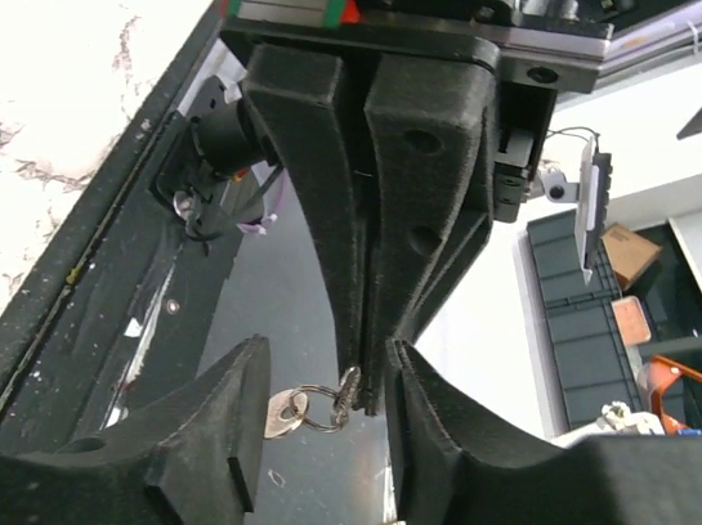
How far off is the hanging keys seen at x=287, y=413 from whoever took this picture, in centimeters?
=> 15.5
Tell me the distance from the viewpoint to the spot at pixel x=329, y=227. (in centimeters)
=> 13.4
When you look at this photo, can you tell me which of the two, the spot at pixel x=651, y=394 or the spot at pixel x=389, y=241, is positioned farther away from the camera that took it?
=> spot at pixel x=651, y=394
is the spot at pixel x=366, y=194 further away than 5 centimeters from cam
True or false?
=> True.
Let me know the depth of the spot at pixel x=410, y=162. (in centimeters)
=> 10.3
